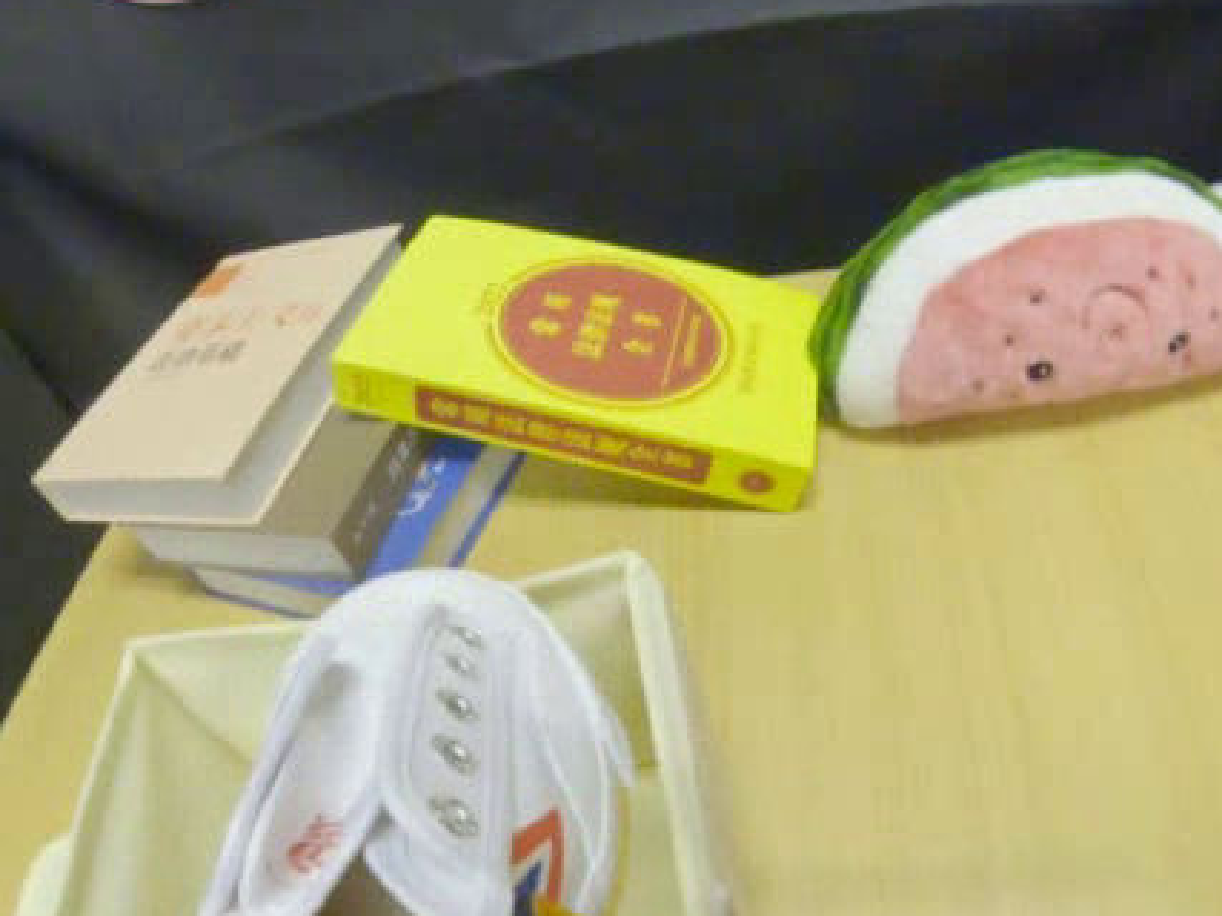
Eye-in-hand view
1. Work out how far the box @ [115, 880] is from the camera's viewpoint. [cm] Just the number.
25.6
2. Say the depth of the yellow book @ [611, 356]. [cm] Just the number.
48.5
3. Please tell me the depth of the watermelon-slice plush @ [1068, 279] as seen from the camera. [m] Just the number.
0.406
